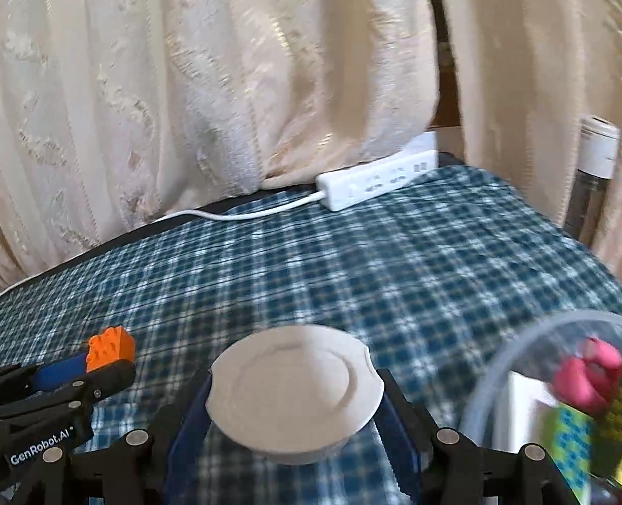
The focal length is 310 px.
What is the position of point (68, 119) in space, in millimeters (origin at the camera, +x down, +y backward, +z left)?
(-226, -348, 368)

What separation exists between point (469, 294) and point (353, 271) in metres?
0.109

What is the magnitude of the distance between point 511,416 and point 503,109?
49.6 cm

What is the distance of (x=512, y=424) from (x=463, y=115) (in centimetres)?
46.8

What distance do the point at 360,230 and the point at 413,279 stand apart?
102mm

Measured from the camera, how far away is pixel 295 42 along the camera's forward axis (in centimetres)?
36.7

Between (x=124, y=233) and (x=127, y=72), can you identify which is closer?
(x=127, y=72)

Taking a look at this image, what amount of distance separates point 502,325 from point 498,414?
0.319ft

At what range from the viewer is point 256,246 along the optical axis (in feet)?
1.187

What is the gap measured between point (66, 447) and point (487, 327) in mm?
272

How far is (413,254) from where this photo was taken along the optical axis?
0.978 feet

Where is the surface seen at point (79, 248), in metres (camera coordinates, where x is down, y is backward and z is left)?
(-0.022, -0.483, 0.440)

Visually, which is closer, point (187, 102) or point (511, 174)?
point (187, 102)

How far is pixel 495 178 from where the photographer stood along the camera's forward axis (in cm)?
39.9

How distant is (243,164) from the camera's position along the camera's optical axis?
0.407m

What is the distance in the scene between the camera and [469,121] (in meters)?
0.443

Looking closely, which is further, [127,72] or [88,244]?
[88,244]

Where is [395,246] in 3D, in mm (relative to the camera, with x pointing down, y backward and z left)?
(-7, -314, -87)

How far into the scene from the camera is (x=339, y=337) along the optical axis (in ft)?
0.388

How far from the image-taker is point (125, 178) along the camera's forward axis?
42.3 cm

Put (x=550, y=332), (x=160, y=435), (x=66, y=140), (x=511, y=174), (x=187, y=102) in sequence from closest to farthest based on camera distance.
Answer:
(x=160, y=435), (x=550, y=332), (x=187, y=102), (x=66, y=140), (x=511, y=174)

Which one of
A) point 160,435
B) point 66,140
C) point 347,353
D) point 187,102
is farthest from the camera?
point 66,140

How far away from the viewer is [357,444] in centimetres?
16.0
